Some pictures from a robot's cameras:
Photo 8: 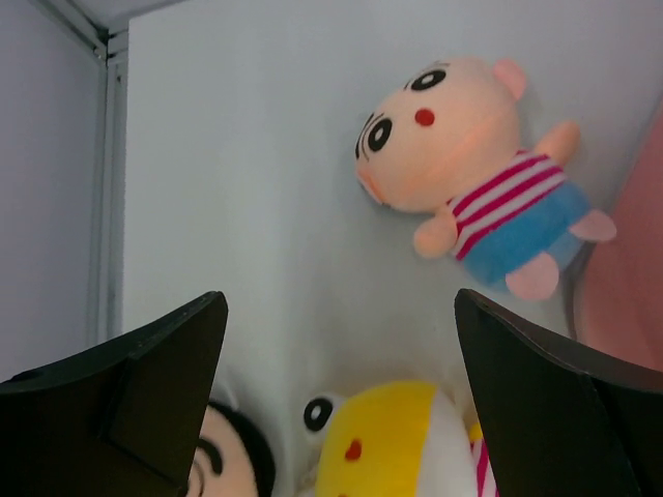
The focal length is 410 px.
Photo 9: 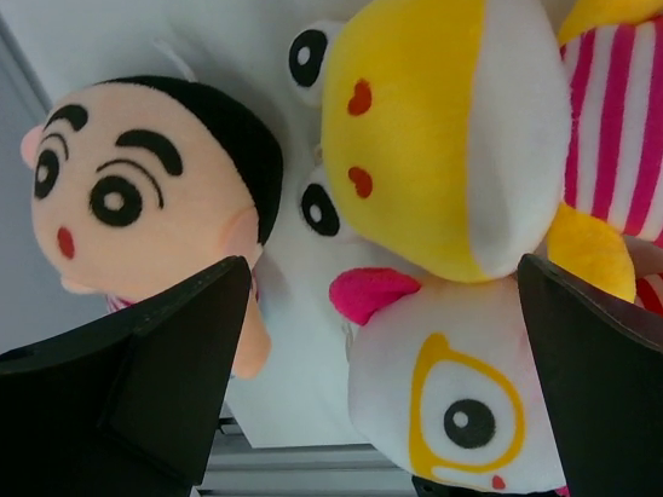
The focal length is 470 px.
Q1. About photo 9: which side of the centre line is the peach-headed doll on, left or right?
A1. left

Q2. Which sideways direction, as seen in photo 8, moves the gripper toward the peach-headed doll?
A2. right

